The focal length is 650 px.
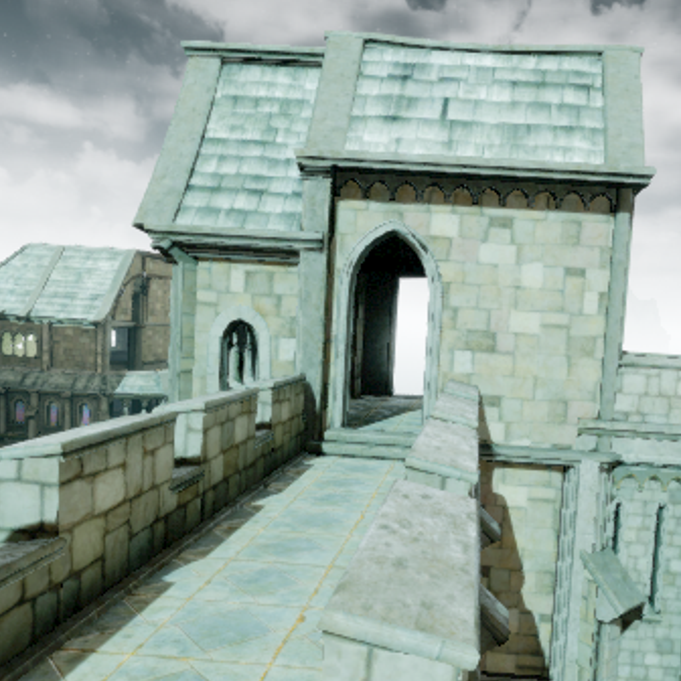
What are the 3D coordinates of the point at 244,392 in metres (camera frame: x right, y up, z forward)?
(-1.33, -0.77, 9.95)

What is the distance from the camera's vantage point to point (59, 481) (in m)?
5.87

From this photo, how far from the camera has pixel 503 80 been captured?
1327 cm

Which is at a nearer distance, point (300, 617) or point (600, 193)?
point (300, 617)

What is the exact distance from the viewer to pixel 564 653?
1259cm

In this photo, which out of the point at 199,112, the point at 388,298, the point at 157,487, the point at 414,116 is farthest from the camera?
the point at 388,298

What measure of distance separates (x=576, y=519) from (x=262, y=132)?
35.1 ft

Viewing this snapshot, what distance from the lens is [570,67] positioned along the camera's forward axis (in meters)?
13.2

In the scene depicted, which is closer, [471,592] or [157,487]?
[471,592]

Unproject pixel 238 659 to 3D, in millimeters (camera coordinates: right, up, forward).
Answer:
(-784, -2567, 5335)

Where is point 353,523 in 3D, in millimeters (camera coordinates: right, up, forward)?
(225, -2489, 8809)

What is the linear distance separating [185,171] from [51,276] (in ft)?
154

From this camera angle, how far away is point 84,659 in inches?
213

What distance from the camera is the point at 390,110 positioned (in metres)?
13.3

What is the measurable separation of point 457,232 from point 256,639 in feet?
30.9

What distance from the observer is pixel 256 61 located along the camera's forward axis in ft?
52.0

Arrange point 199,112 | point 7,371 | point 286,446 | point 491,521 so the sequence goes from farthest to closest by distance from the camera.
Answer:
point 7,371, point 199,112, point 286,446, point 491,521

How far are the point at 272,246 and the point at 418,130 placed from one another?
3.70 meters

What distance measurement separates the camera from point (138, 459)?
7.05m

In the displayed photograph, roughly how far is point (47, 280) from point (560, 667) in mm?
53447

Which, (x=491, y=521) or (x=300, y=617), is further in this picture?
(x=491, y=521)

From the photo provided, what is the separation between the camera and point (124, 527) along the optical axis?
6859 mm

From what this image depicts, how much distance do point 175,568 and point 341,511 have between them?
8.97 feet
